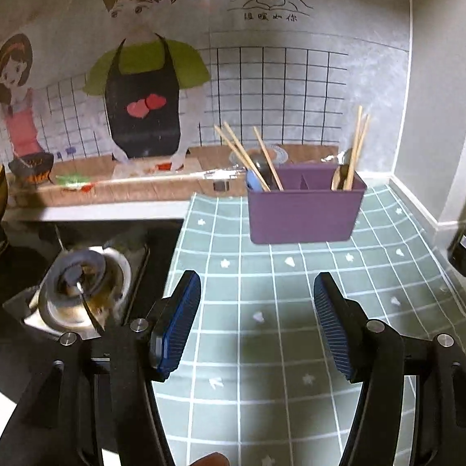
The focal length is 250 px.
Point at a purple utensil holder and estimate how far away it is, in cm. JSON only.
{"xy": [308, 212], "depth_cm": 38.6}
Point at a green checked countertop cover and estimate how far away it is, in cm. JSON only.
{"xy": [258, 391], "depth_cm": 22.0}
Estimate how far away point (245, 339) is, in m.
0.28
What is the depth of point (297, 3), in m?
0.34
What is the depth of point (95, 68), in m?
0.37
